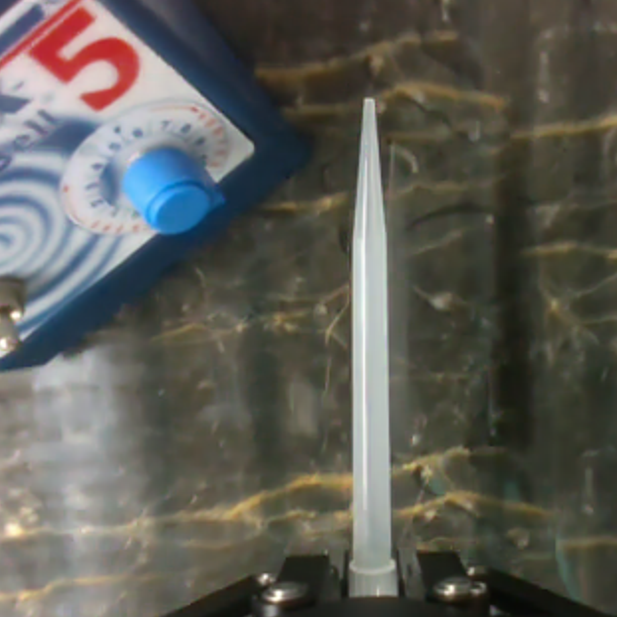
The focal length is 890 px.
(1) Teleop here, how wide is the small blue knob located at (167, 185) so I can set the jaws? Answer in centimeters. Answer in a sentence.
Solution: From the image, the width of the small blue knob located at (167, 185) is estimated at 2 cm.
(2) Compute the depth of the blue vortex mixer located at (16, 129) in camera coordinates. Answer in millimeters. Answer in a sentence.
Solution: The depth of the blue vortex mixer located at (16, 129) is 216 mm.
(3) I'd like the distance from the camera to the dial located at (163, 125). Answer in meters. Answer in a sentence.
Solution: The estimated depth of the dial located at (163, 125) from the camera is 0.24 m.
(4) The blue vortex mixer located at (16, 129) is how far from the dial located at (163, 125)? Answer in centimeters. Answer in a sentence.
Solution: The segment joining the dial located at (163, 125) and the blue vortex mixer located at (16, 129) has a length of 4 cm.
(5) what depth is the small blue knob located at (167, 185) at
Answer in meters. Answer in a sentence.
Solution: From where the picture was taken, the small blue knob located at (167, 185) is about 0.24 m away.
